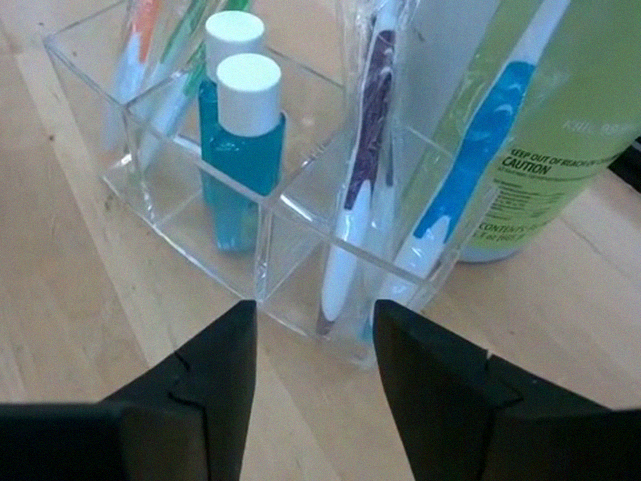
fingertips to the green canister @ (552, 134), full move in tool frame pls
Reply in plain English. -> It's 88 mm right, 38 mm up and 59 mm forward.
